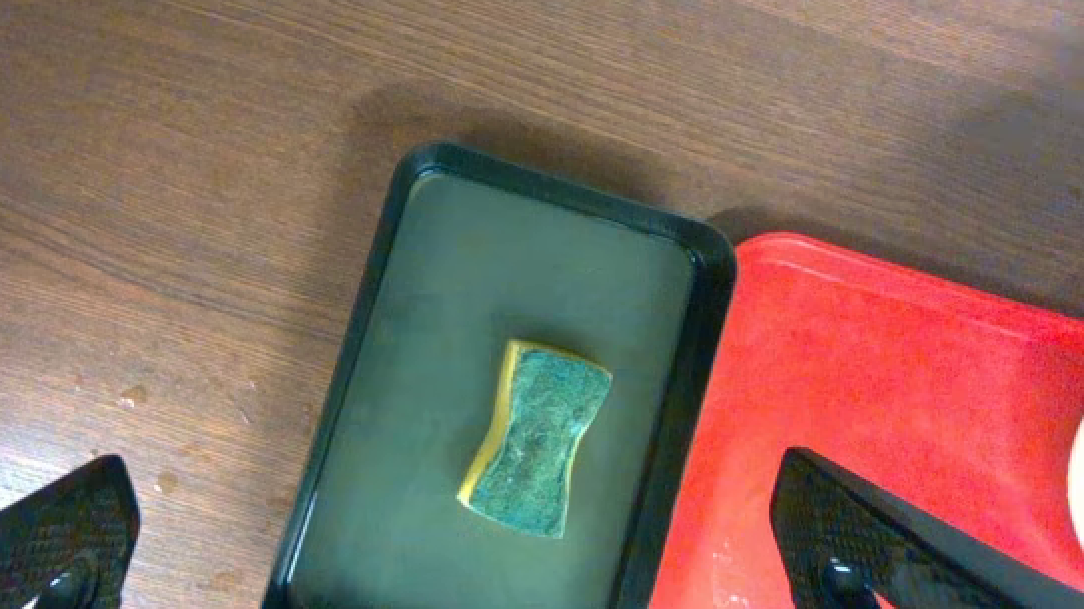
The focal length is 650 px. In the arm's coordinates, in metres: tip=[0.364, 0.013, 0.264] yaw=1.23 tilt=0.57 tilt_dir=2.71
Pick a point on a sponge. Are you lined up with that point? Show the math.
Sponge: at (551, 388)
Spot straight below the gripper: (428, 370)
Error right in the picture ≈ 0.065 m
Error up in the picture ≈ -0.007 m
Picture right, in the arm's axes = (cos(yaw), sin(yaw)) = (cos(1.23), sin(1.23)) = (0.334, 0.942)
Picture up, in the arm's axes = (-sin(yaw), cos(yaw)) = (-0.942, 0.334)
Move = error right * picture right + error up * picture up = 0.065 * (0.334, 0.942) + (-0.007) * (-0.942, 0.334) = (0.028, 0.059) m
Goal = tip + move = (0.364, 0.013) + (0.028, 0.059) = (0.392, 0.072) m
Distance to move = sqrt(0.028^2 + 0.059^2) = 0.065 m
Lined up (within 0.02 m)? 0.065 >= 0.02, so no
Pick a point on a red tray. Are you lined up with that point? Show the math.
Red tray: at (889, 368)
Spot straight below the gripper: (428, 370)
Error right in the picture ≈ 0.274 m
Error up in the picture ≈ 0.003 m
Picture right, in the arm's axes = (cos(yaw), sin(yaw)) = (cos(1.23), sin(1.23)) = (0.334, 0.942)
Picture up, in the arm's axes = (-sin(yaw), cos(yaw)) = (-0.942, 0.334)
Move = error right * picture right + error up * picture up = 0.274 * (0.334, 0.942) + 0.003 * (-0.942, 0.334) = (0.089, 0.259) m
Goal = tip + move = (0.364, 0.013) + (0.089, 0.259) = (0.453, 0.272) m
Distance to move = sqrt(0.089^2 + 0.259^2) = 0.274 m
Lined up (within 0.02 m)? 0.274 >= 0.02, so no
